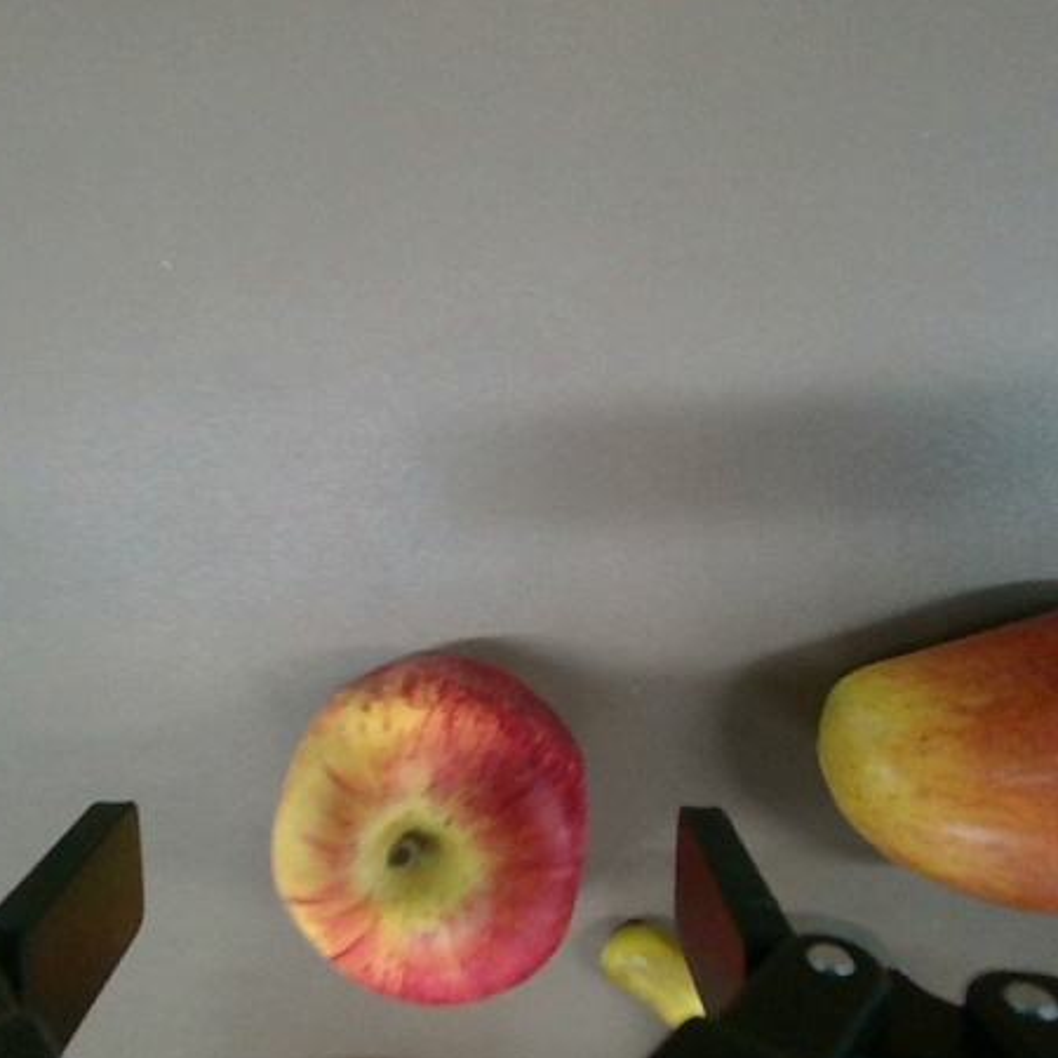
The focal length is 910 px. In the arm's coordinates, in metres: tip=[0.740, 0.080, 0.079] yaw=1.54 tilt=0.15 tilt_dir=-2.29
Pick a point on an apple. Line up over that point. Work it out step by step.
Apple: pixel (431, 861)
Spot straight below the gripper: (428, 820)
Gap right in the image: about 0.000 m
Gap up in the image: about -0.009 m
Image right, in the arm's axes = (cos(yaw), sin(yaw)) = (cos(1.54), sin(1.54)) = (0.031, 1.000)
Image up, in the arm's axes = (-sin(yaw), cos(yaw)) = (-1.000, 0.031)
Move = gap right * image right + gap up * image up = 0.000 * (0.031, 1.000) + (-0.009) * (-1.000, 0.031) = (0.009, 0.000) m
Goal = tip + move = (0.740, 0.080) + (0.009, 0.000) = (0.749, 0.080) m
Distance to move = sqrt(0.009^2 + 0.000^2) = 0.009 m
Lined up to begin with (within 0.02 m)? 0.009 < 0.02, so yes
